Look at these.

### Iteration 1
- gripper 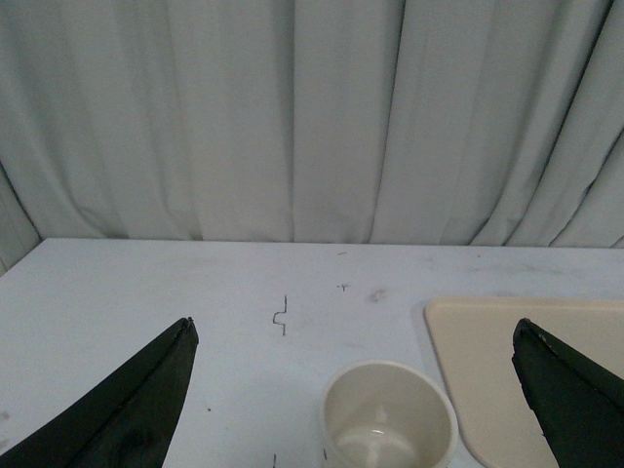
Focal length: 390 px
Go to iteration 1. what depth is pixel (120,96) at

It's roughly 47.6 centimetres from the lens.


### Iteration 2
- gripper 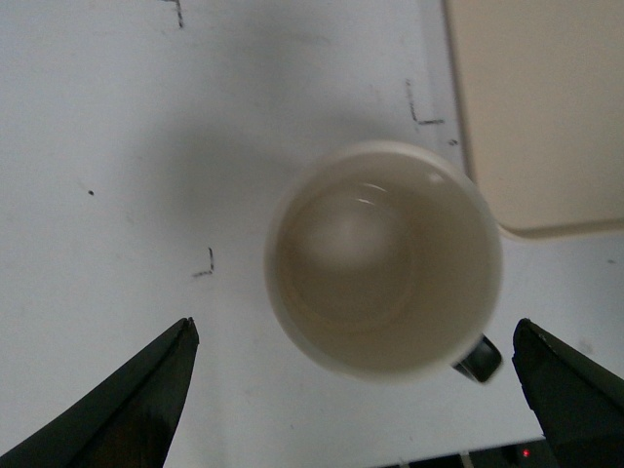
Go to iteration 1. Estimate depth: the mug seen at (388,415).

Somewhere near 34.3 centimetres.


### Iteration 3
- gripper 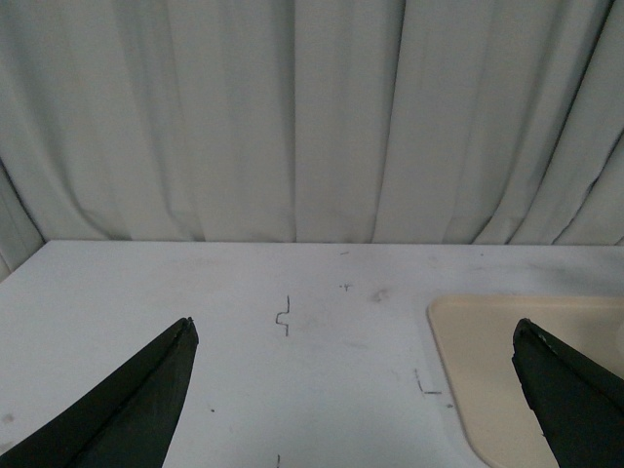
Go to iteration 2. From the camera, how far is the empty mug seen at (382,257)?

About 23.6 centimetres.

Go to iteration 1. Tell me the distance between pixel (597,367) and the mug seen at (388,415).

Just about 29.4 centimetres.

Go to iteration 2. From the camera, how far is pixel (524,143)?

That's 25.3 centimetres.

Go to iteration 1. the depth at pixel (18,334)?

45.3 centimetres.

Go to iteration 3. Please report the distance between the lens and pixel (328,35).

That's 43.3 centimetres.

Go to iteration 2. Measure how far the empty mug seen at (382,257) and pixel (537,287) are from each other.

About 10.4 centimetres.

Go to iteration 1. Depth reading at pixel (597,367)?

8.0 centimetres, roughly.

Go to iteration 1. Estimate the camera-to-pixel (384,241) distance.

Roughly 61.4 centimetres from the viewpoint.

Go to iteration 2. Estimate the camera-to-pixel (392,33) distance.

The camera is 25.0 centimetres from pixel (392,33).

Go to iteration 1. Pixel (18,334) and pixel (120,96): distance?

Estimated: 31.0 centimetres.

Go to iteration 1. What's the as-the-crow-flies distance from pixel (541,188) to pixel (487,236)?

10.4 centimetres

